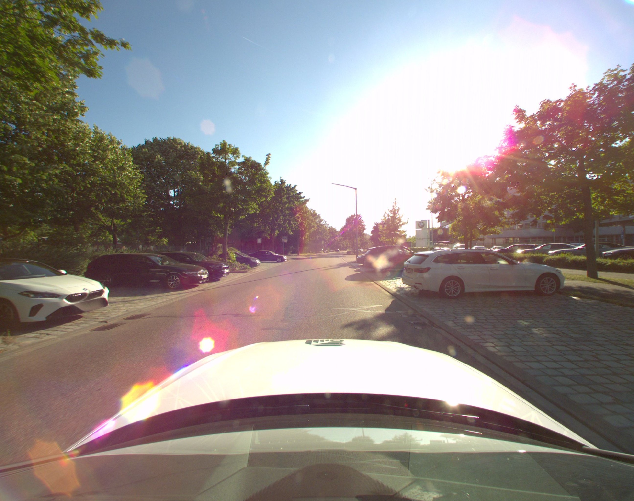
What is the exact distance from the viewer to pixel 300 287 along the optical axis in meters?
9.59

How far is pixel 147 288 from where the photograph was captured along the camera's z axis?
10.2 meters

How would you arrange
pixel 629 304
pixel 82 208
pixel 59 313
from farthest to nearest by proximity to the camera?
1. pixel 82 208
2. pixel 629 304
3. pixel 59 313

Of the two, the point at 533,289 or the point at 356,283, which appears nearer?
the point at 533,289

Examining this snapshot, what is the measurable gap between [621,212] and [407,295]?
1340 centimetres

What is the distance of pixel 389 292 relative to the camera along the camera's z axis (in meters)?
8.34

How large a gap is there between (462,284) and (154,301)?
9.84m

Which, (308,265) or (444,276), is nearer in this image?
(444,276)

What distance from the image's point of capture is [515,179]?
10.1 m

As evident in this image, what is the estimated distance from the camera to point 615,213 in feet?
41.7

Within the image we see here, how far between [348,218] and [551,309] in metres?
57.1

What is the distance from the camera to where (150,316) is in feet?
20.0

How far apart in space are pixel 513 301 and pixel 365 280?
19.5 feet

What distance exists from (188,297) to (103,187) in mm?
11279

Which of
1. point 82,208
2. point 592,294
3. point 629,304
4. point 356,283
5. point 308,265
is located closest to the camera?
point 629,304

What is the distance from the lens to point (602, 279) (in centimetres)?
881

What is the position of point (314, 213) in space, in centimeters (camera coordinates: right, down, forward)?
(-193, -1044, 7055)

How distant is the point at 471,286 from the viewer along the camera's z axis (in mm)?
7057

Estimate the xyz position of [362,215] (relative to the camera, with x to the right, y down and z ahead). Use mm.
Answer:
(10812, -8835, 62701)

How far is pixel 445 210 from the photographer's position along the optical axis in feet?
56.9

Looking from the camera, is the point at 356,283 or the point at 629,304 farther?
the point at 356,283

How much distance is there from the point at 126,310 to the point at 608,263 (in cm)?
2058

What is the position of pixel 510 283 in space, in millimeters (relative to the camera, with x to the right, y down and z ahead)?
(5598, 1016, 7038)
